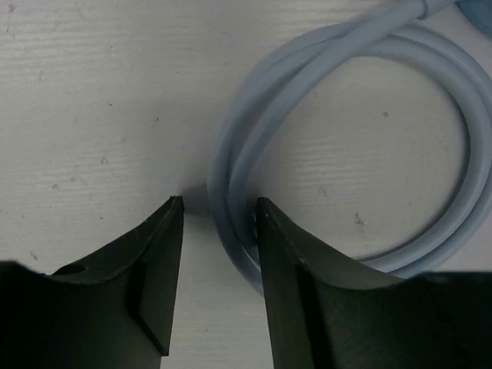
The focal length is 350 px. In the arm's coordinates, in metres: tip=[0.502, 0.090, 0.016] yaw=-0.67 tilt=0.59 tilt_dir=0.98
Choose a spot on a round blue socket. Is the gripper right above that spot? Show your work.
Round blue socket: pixel (479, 9)
Going straight down, the gripper lands at: (218, 205)
Gap right in the picture ≈ 0.091 m
Gap up in the picture ≈ 0.077 m
Picture right, in the arm's axes = (cos(yaw), sin(yaw)) = (cos(-0.67), sin(-0.67)) = (0.784, -0.621)
Picture up, in the arm's axes = (-sin(yaw), cos(yaw)) = (0.621, 0.784)
Move = gap right × picture right + gap up × picture up = 0.091 × (0.784, -0.621) + 0.077 × (0.621, 0.784) = (0.119, 0.004) m
New position = tip + move = (0.502, 0.090) + (0.119, 0.004) = (0.621, 0.094) m
Length of the move = √(0.119² + 0.004²) = 0.119 m
Lined up (within 0.02 m)? 0.119 ≥ 0.02, so no
